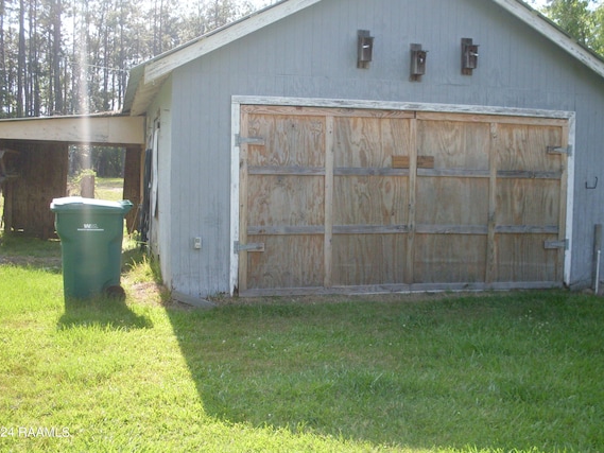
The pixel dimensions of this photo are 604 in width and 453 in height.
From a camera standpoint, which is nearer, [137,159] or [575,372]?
[575,372]

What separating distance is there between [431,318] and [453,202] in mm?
2191

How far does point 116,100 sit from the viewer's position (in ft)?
146

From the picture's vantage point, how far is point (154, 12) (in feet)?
153

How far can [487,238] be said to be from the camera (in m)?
8.90

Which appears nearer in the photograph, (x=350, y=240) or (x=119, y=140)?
(x=350, y=240)

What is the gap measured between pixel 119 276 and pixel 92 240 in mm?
534

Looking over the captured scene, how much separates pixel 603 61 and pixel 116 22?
1630 inches

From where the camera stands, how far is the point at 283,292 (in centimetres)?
824

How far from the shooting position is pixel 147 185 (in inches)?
451

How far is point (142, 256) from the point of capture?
10963 millimetres

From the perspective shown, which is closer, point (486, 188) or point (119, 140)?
point (486, 188)

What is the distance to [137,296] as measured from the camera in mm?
8171

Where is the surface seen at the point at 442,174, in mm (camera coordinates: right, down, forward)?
(1755, -651, 8710)

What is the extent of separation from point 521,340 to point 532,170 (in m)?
3.36

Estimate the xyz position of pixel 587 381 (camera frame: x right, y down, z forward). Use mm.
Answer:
(2101, 1140, 5098)

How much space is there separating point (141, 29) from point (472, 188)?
4155 cm

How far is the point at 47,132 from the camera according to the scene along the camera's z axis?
467 inches

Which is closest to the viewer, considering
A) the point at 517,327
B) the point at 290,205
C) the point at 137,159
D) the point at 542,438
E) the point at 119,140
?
the point at 542,438

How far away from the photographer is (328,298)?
8230 millimetres

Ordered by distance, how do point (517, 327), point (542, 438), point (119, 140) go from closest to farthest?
point (542, 438) → point (517, 327) → point (119, 140)

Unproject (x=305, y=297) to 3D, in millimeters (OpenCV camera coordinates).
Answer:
(38, 836, 8204)

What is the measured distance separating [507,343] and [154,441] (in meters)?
3.38
